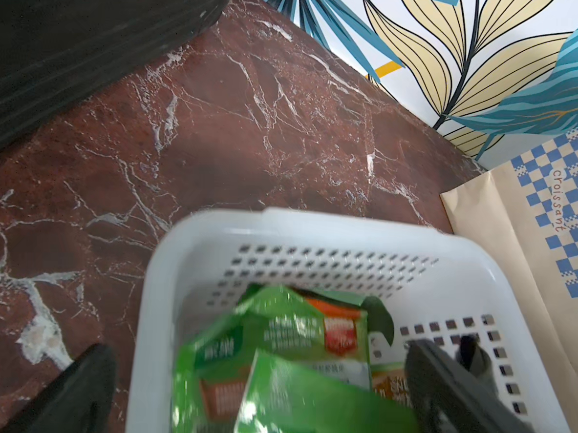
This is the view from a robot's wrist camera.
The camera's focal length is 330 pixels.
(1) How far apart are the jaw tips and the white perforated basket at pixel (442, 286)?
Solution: About 21.2 cm
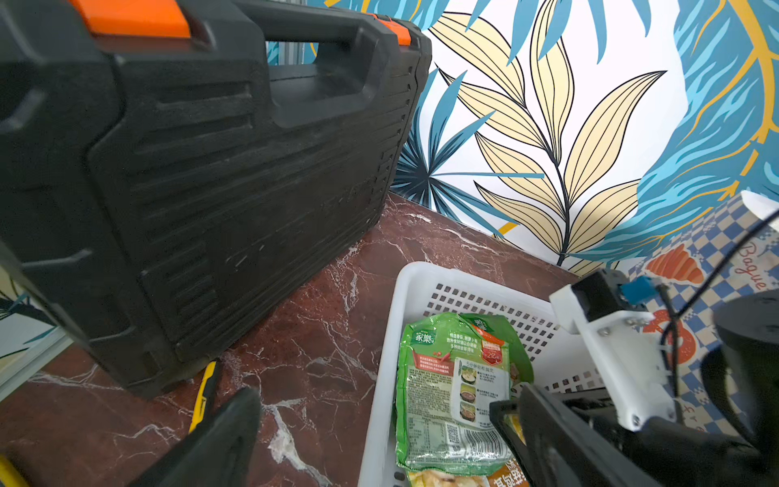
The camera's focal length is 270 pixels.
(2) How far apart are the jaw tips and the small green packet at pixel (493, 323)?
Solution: About 26.6 cm
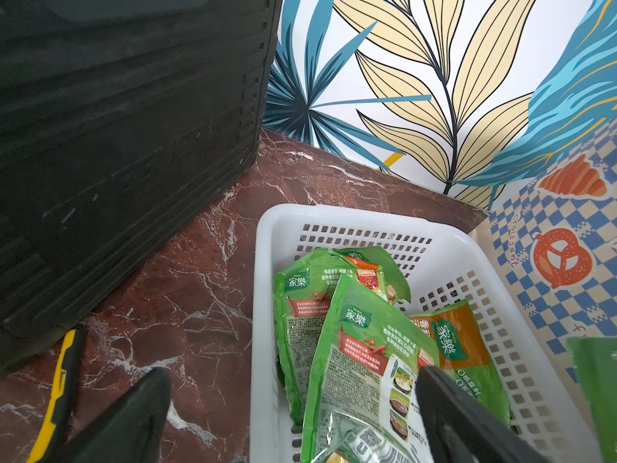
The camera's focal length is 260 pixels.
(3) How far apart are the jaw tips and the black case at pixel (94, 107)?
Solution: About 17.9 cm
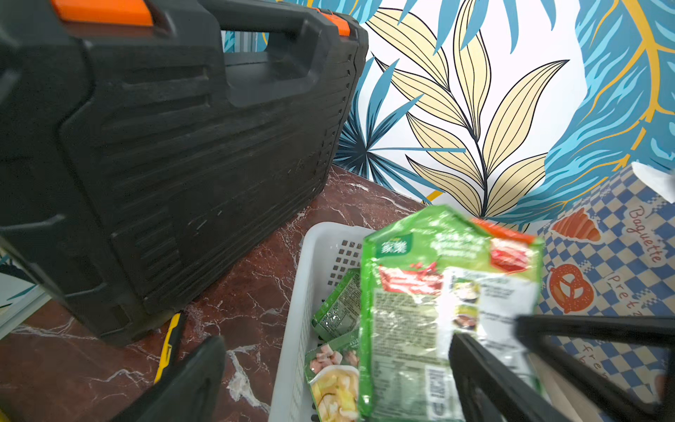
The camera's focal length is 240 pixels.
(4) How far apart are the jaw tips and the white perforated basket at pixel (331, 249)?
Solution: About 21.6 cm
